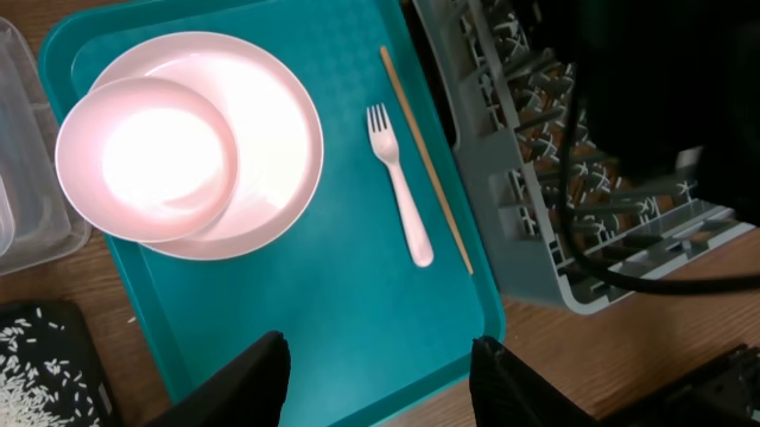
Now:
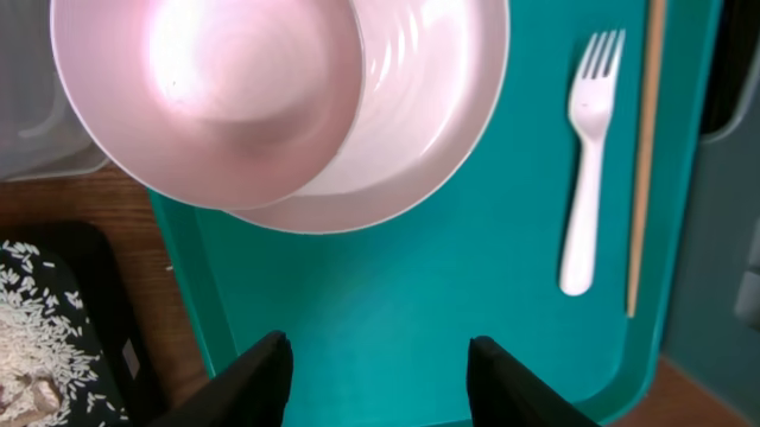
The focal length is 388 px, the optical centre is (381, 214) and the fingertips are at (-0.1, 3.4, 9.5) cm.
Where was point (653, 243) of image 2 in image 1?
[459, 217]
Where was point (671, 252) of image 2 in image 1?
[470, 218]
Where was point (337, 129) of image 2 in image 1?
[232, 186]
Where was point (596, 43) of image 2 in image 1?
[371, 112]
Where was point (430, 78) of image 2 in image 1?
[284, 153]
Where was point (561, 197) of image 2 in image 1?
[390, 200]
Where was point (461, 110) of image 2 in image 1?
[308, 165]
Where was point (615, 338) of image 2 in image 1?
[470, 292]
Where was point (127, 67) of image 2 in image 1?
[96, 179]
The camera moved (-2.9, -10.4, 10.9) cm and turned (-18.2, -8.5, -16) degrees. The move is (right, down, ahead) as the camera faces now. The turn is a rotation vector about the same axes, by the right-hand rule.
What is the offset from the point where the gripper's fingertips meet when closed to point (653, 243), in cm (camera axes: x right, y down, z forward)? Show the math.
Same point in image 1: (459, 217)
Lens distortion: small
Corrected for the turn = (459, 217) rotated by (18.2, 8.5, 16) degrees = (539, 121)
Shift in y = 121 - 243 = -122 px
Pixels from centre = 121 - 214 = -93 px
Depth = (focal length * move down - pixels from centre * move ahead) / shift = (388 * (-10.4) - (-93) * 10.9) / (-122) = (-4035.2 - (-1013.7)) / (-122) = -3021.5 / (-122) = 24.8 cm
Right of the camera ~ 17.7 cm
Down from the camera ~ 1.9 cm
Offset = (right, down, depth) - fingertips = (17.7, 1.9, 24.8) - (-0.1, 3.4, 9.5) = (17.8, -1.5, 15.3) cm
Between the fingers? no
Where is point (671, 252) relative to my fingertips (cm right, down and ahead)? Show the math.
Same point in image 1: (470, 218)
Lens distortion: small
Corrected for the turn = (470, 218) rotated by (18.2, 8.5, 16) degrees = (551, 125)
Shift in y = 125 - 252 = -127 px
Pixels from centre = 125 - 214 = -89 px
Depth = (focal length * move down - pixels from centre * move ahead) / shift = (388 * (-10.4) - (-89) * 10.9) / (-127) = (-4035.2 - (-970.1)) / (-127) = -3065.1 / (-127) = 24.1 cm
Right of the camera ~ 18.3 cm
Down from the camera ~ 2.4 cm
Offset = (right, down, depth) - fingertips = (18.3, 2.4, 24.1) - (-0.1, 3.4, 9.5) = (18.4, -1.0, 14.6) cm
Between the fingers? no
